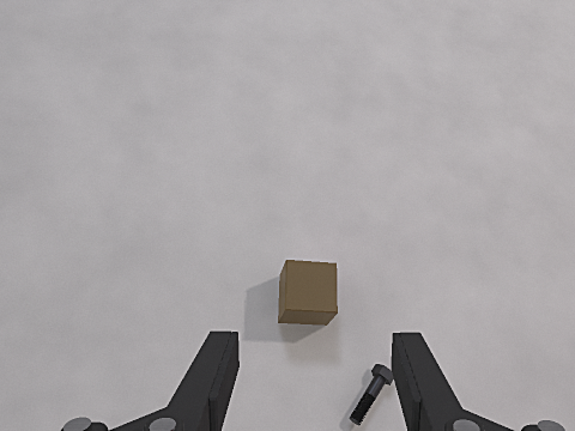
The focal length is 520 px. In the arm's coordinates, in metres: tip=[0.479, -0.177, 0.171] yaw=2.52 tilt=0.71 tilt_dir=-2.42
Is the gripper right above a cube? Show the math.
Cube: pixel (308, 292)
Where the gripper would land if it went straight down: (253, 413)
Error right in the image ≈ 0.026 m
Error up in the image ≈ 0.065 m
Image right, in the arm's axes = (cos(yaw), sin(yaw)) = (cos(2.52), sin(2.52)) = (-0.813, 0.582)
Image up, in the arm's axes = (-sin(yaw), cos(yaw)) = (-0.582, -0.813)
Move = error right × image right + error up × image up = 0.026 × (-0.813, 0.582) + 0.065 × (-0.582, -0.813) = (-0.059, -0.038) m
New position = tip + move = (0.479, -0.177) + (-0.059, -0.038) = (0.420, -0.215) m
Distance to move = √((-0.059)² + (-0.038)²) = 0.070 m
Lined up (within 0.02 m)? 0.070 ≥ 0.02, so no
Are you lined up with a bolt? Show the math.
Bolt: pixel (371, 392)
Where the gripper would land if it went straight down: (253, 413)
Error right in the image ≈ 0.069 m
Error up in the image ≈ 0.013 m
Image right, in the arm's axes = (cos(yaw), sin(yaw)) = (cos(2.52), sin(2.52)) = (-0.813, 0.582)
Image up, in the arm's axes = (-sin(yaw), cos(yaw)) = (-0.582, -0.813)
Move = error right × image right + error up × image up = 0.069 × (-0.813, 0.582) + 0.013 × (-0.582, -0.813) = (-0.064, 0.030) m
New position = tip + move = (0.479, -0.177) + (-0.064, 0.030) = (0.415, -0.147) m
Distance to move = √((-0.064)² + 0.030²) = 0.071 m
Lined up (within 0.02 m)? 0.071 ≥ 0.02, so no
